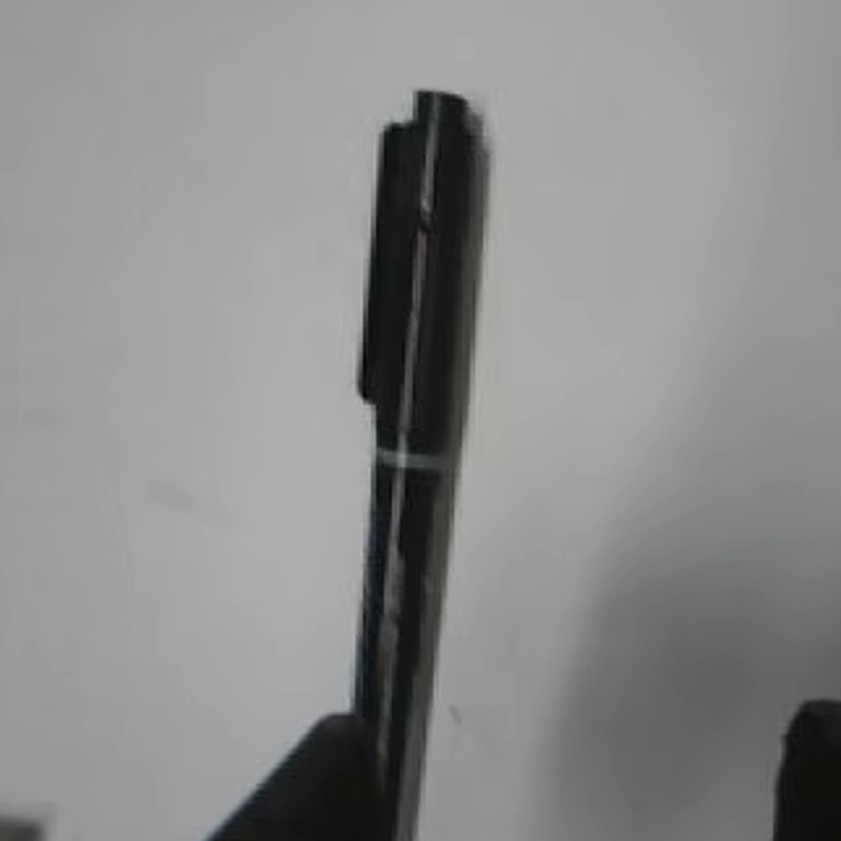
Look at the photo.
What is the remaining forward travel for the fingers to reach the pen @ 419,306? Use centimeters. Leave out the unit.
5.7
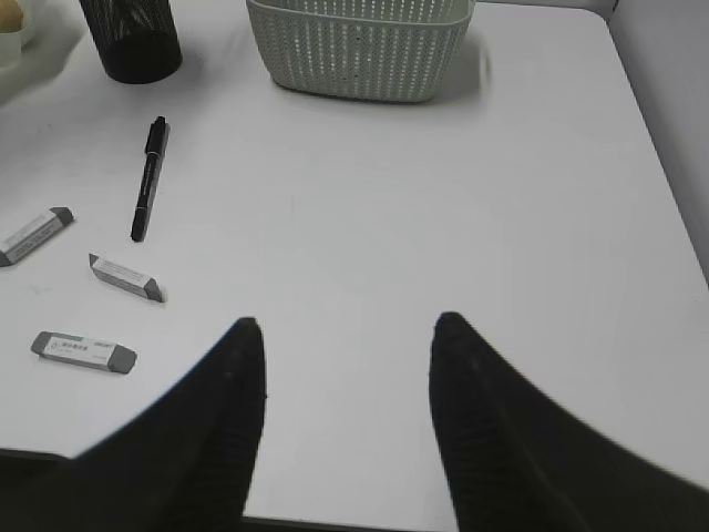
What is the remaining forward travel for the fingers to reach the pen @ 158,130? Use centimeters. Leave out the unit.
38.0
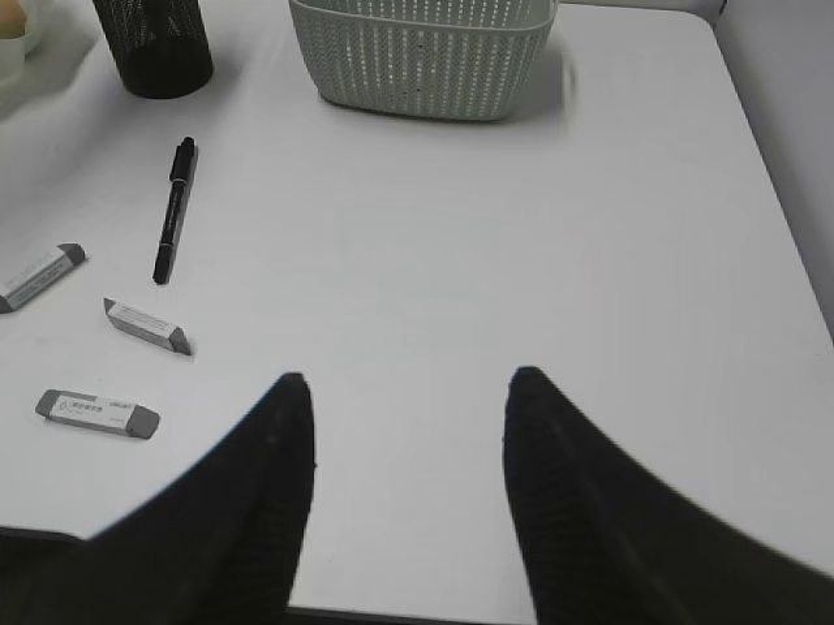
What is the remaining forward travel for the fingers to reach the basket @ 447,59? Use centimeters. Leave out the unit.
39.4
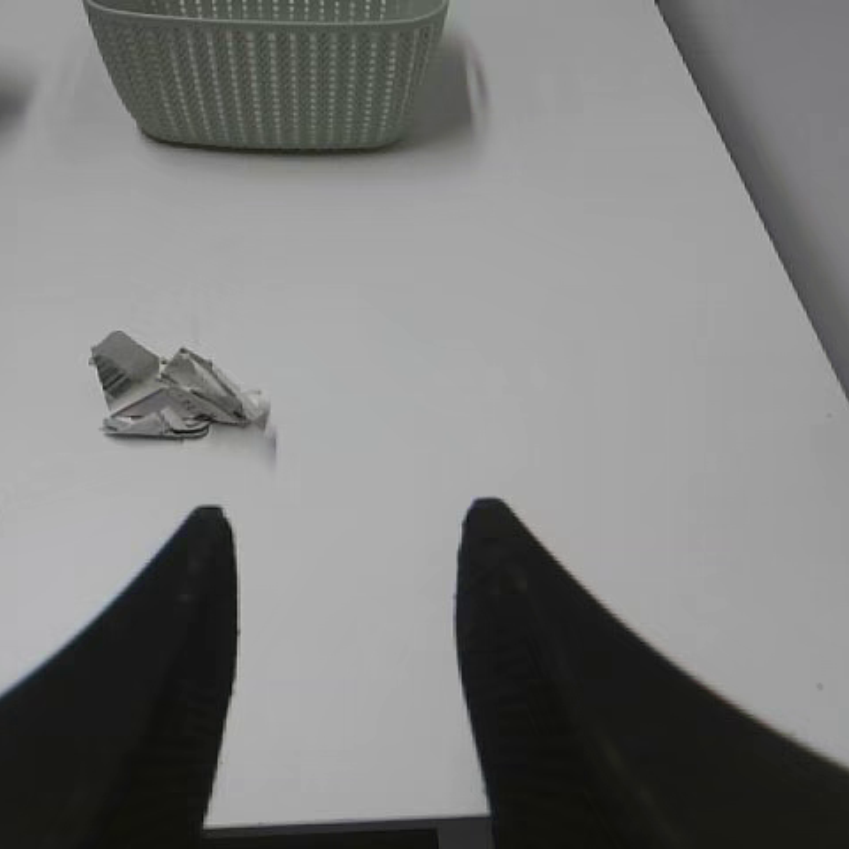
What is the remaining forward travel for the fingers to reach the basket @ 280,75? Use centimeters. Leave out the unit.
40.0
